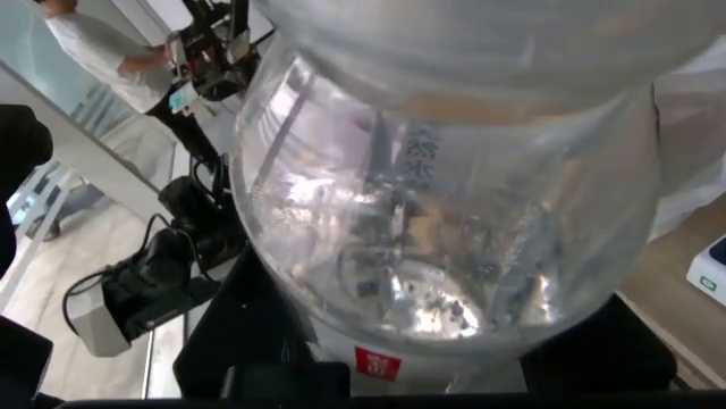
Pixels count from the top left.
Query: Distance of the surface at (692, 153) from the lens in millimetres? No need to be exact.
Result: Looks like 539 millimetres.
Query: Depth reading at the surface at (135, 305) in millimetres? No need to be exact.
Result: Approximately 619 millimetres.
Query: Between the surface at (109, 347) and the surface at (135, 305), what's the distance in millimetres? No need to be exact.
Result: Estimated: 98 millimetres.
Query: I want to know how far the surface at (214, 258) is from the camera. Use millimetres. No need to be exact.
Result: Looks like 590 millimetres.
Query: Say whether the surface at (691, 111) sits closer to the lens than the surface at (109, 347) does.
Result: yes
